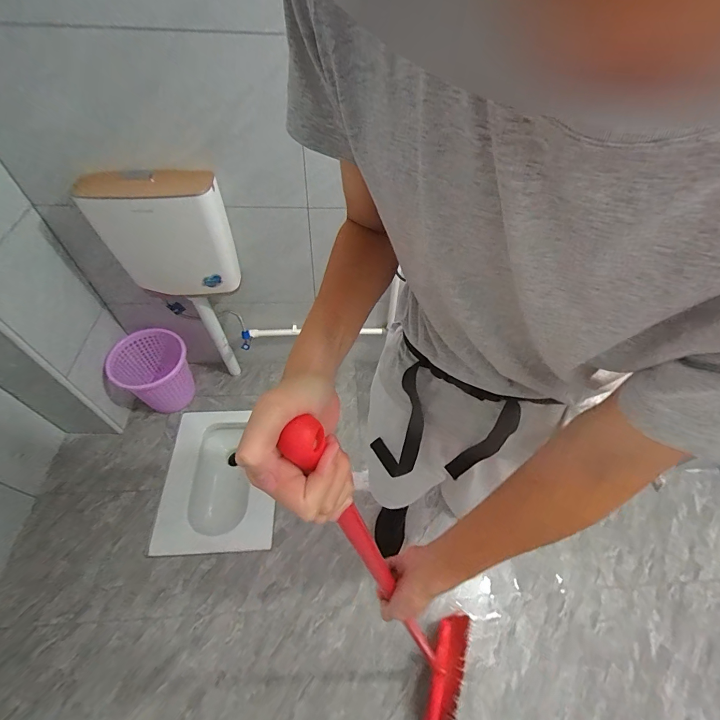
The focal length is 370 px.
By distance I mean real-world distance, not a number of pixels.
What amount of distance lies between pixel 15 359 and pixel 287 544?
101.6 centimetres

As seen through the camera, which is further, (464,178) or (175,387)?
(175,387)

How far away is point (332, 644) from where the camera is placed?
112.2cm

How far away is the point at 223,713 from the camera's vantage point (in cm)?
102.5

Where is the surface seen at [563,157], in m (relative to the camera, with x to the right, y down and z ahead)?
(0.099, -0.099, 0.179)

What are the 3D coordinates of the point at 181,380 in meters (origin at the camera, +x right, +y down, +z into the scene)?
(-0.702, 0.083, 1.448)

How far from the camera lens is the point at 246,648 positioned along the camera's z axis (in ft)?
3.634

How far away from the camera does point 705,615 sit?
1193 mm

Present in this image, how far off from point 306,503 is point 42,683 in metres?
1.416

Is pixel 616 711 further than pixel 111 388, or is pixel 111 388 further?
pixel 111 388

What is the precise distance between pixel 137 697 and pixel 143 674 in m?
0.050

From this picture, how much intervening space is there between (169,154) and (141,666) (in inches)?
57.28

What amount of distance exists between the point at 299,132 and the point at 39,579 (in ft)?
5.138

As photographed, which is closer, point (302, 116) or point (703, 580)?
point (302, 116)

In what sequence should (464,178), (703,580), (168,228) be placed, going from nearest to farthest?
(464,178)
(168,228)
(703,580)

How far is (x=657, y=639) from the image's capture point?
1.154 meters

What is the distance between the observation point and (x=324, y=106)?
30.8 cm

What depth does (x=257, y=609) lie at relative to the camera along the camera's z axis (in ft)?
3.833

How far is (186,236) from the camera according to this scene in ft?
3.375

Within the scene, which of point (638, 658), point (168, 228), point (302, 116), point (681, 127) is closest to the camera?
point (681, 127)

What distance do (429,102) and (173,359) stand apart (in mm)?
1474

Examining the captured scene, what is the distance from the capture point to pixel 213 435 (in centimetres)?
151.9

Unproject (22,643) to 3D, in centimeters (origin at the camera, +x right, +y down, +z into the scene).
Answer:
(-99.0, 83.1, 108.0)
